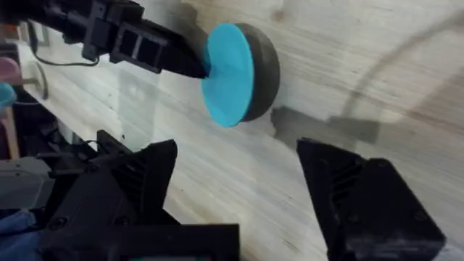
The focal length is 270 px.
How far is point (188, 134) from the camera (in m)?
0.399
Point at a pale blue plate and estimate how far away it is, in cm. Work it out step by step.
Location: (228, 86)
Edges: (223, 126), (234, 24)
Span in pixels = sqrt((234 - 223)**2 + (126 - 24)**2) = 103 px
Real span ~ 11.7 cm
Distance = focal length * real span / span in pixels = 270 * 11.7 / 103 = 30.7 cm
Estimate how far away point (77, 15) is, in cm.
28.0
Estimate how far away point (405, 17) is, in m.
0.208
